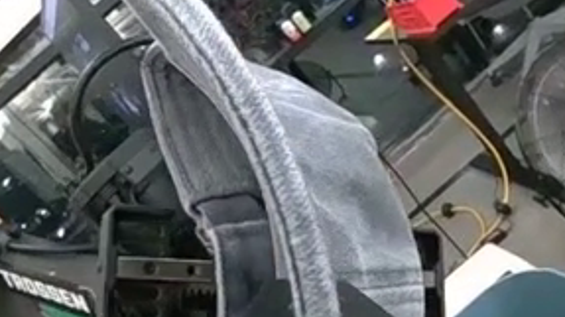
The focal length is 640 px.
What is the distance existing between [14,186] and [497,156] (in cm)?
247.1

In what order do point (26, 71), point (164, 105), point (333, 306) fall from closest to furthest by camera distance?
1. point (333, 306)
2. point (164, 105)
3. point (26, 71)

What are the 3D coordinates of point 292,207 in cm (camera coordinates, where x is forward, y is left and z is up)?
(8.4, -0.1, -0.7)

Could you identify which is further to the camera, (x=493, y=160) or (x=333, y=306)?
(x=493, y=160)

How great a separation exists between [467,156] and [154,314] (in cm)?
302.5

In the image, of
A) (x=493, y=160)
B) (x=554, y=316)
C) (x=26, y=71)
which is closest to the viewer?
(x=554, y=316)

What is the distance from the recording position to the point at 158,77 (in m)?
0.12

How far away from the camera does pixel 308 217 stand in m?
0.08

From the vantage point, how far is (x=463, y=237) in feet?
8.57

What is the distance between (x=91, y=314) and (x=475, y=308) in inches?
12.11

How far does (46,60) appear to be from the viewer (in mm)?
3303

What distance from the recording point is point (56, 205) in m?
3.47

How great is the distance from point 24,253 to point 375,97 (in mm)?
3471

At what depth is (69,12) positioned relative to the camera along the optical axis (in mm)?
995

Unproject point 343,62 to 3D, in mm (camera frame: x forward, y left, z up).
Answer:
(3814, -355, 562)

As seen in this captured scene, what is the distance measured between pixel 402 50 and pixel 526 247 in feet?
2.84

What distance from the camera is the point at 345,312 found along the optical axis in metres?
0.09

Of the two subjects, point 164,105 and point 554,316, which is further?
point 554,316

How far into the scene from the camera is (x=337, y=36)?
3785 millimetres

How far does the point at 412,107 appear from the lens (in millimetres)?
3885

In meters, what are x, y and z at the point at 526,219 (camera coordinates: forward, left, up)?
(2.395, -0.904, -0.229)

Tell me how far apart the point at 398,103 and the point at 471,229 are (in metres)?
1.39
